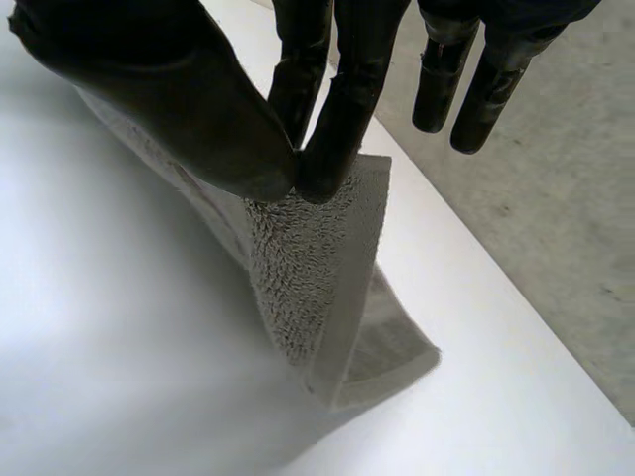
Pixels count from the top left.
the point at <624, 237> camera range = 59 centimeters
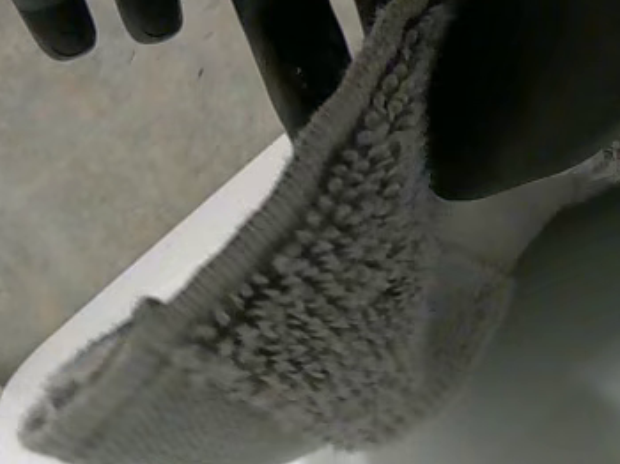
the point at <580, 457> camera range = 19 centimeters
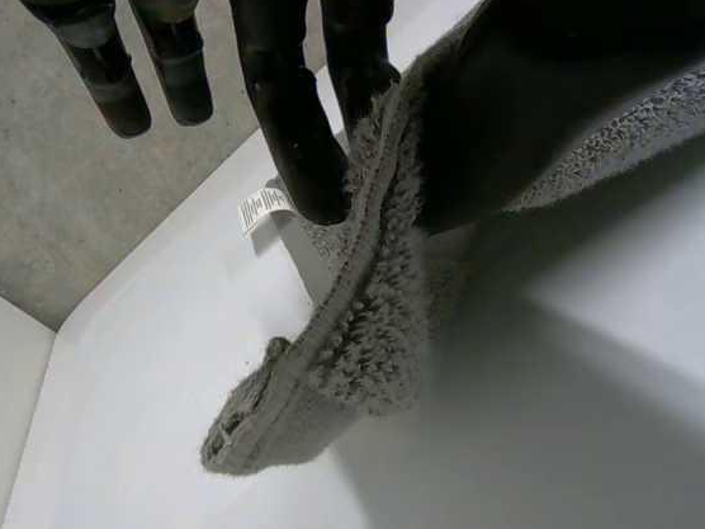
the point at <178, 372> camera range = 33 centimeters
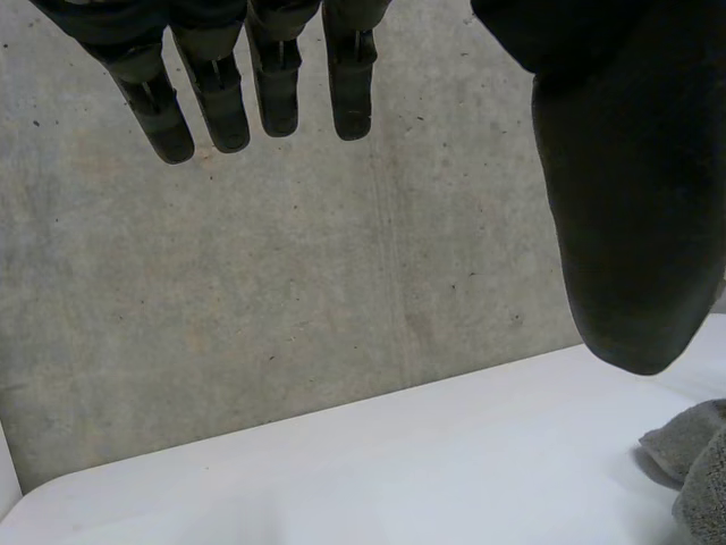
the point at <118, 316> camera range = 61 centimeters
